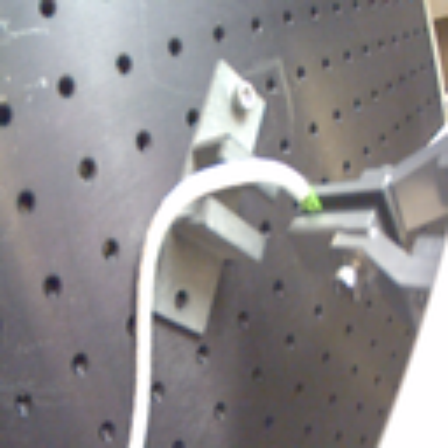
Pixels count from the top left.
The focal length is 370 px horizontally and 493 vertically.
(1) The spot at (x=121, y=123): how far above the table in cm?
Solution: 0.0 cm.
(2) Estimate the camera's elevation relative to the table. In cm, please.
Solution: 13.9 cm.
